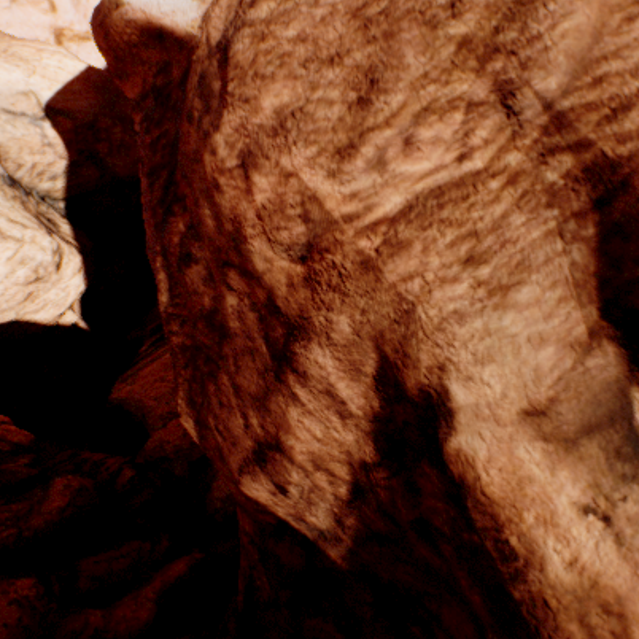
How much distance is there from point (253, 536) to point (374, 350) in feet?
16.2

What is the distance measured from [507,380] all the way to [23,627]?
27.3 feet

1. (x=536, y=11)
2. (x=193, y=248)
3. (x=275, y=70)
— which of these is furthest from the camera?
(x=193, y=248)

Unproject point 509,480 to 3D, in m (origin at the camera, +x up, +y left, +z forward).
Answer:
(-1.32, -1.56, 3.93)

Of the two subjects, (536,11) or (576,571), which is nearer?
(576,571)

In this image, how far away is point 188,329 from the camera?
7677mm

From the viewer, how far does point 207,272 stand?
6.47 m

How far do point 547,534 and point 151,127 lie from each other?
6.92 meters

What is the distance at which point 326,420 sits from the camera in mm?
5436

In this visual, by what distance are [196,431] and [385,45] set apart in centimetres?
618

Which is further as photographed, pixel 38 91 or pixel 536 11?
pixel 38 91

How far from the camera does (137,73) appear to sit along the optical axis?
7.24m

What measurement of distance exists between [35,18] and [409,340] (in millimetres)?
17249

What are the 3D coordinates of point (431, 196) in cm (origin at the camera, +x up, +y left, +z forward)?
(104, -98, 435)

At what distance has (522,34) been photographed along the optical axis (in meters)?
4.15

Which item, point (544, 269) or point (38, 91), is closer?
point (544, 269)

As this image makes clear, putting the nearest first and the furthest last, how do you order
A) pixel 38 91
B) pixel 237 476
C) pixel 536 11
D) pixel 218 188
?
pixel 536 11
pixel 218 188
pixel 237 476
pixel 38 91

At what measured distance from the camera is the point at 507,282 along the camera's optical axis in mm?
4064

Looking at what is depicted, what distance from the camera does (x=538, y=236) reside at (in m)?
4.13

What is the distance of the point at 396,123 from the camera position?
454 centimetres

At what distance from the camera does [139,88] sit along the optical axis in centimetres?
747

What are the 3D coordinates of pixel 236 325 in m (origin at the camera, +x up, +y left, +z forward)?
(-0.09, 0.94, 6.09)

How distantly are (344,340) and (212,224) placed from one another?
6.88ft
